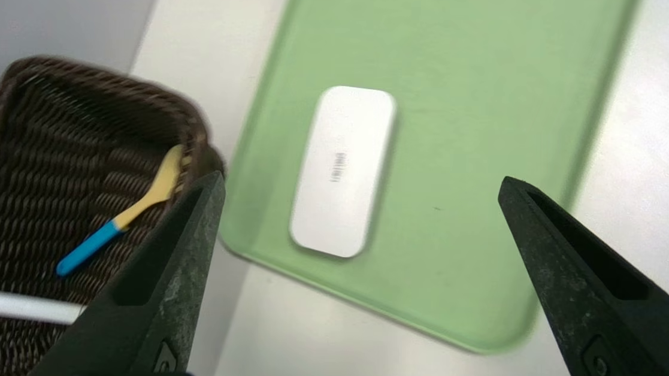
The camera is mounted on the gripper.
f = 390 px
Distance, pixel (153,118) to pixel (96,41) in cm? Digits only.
13.5
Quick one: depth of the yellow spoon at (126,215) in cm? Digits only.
35.7
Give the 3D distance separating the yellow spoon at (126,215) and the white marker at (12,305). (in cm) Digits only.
11.1
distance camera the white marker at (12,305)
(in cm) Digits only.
31.3
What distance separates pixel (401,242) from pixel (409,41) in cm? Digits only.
16.6
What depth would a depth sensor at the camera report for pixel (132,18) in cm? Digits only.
39.9
